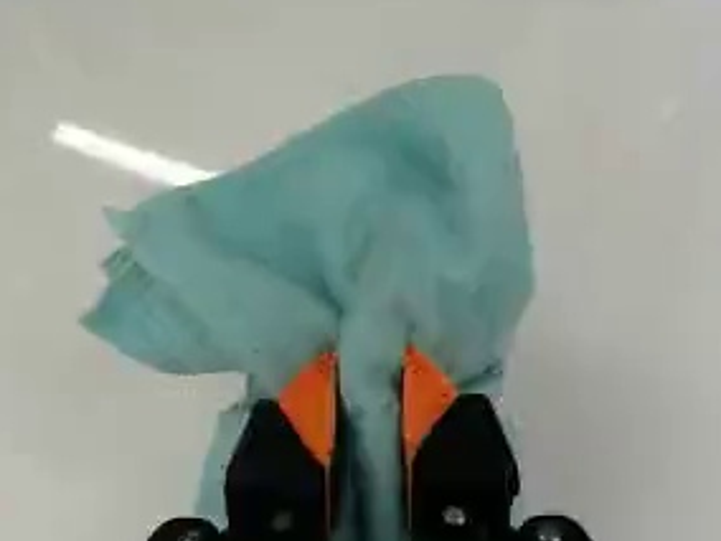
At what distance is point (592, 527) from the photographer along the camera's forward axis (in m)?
0.267

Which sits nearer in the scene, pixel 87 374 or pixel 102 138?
pixel 87 374

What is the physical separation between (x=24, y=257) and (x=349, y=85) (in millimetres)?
216

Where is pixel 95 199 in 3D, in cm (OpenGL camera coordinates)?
(-15.7, 4.2, -35.6)

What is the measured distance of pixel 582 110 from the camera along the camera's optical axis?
356 millimetres

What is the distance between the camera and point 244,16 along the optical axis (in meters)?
0.405

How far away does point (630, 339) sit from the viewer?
30.0cm

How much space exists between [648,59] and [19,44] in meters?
0.410

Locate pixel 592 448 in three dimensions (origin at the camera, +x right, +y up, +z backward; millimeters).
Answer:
(108, -83, -281)

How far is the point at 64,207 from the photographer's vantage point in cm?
35.5

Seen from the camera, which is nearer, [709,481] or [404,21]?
[709,481]

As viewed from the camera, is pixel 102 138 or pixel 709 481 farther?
pixel 102 138

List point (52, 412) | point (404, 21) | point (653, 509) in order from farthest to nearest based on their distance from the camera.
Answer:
1. point (404, 21)
2. point (52, 412)
3. point (653, 509)

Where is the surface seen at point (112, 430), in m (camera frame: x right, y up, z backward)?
(-0.124, -0.080, -0.300)

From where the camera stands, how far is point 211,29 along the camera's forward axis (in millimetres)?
403

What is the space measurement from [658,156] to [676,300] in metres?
0.087

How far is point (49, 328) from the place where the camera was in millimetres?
324

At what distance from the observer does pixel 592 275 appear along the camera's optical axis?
315 millimetres

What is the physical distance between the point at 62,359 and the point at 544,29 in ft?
1.128

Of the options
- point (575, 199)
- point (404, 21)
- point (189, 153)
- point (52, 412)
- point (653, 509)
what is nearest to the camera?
point (653, 509)

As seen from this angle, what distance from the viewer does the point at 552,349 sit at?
0.301m

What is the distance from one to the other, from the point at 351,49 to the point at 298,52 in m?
0.034

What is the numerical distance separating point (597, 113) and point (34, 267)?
335mm
